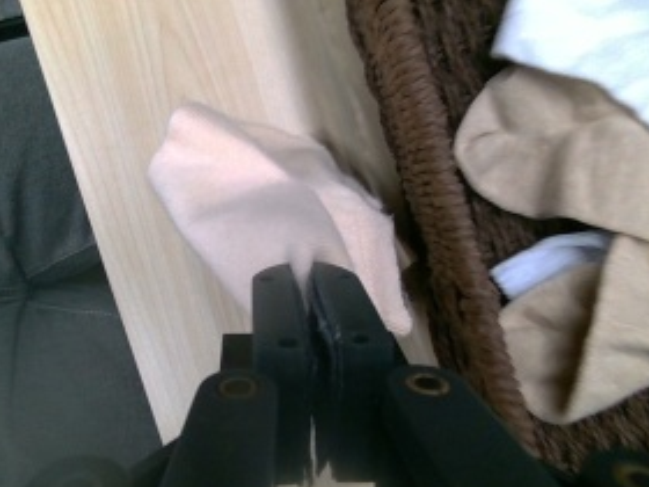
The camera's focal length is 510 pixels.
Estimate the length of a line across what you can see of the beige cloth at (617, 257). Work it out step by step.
Physical span ≈ 12.8 cm
Opposite edges: (590, 84), (639, 391)
Apparent span = √((639 − 590)² + (391 − 84)²) = 311 px
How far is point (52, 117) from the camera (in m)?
0.355
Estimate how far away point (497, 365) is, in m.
0.136
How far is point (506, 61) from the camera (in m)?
0.229
